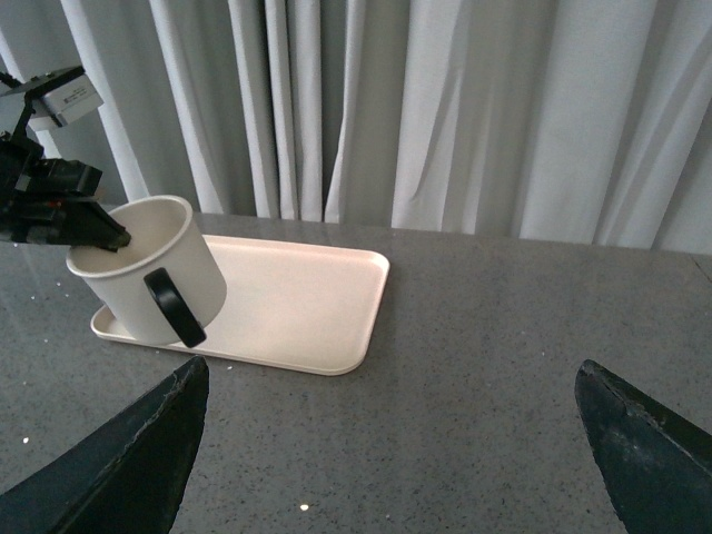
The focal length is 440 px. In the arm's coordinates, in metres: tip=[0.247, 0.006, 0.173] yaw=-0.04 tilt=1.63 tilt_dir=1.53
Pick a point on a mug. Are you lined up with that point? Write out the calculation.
Mug: pixel (161, 284)
Going straight down, the gripper lands: below the picture
Error right in the picture ≈ -0.147 m
Error up in the picture ≈ 0.192 m
Picture right, in the arm's axes = (cos(yaw), sin(yaw)) = (cos(-0.04), sin(-0.04)) = (0.999, -0.040)
Picture up, in the arm's axes = (-sin(yaw), cos(yaw)) = (0.040, 0.999)
Move = error right × picture right + error up × picture up = -0.147 × (0.999, -0.040) + 0.192 × (0.040, 0.999) = (-0.139, 0.198) m
Goal = tip + move = (0.247, 0.006) + (-0.139, 0.198) = (0.108, 0.204) m
Length of the move = √((-0.139)² + 0.198²) = 0.242 m
Lined up (within 0.02 m)? 0.242 ≥ 0.02, so no
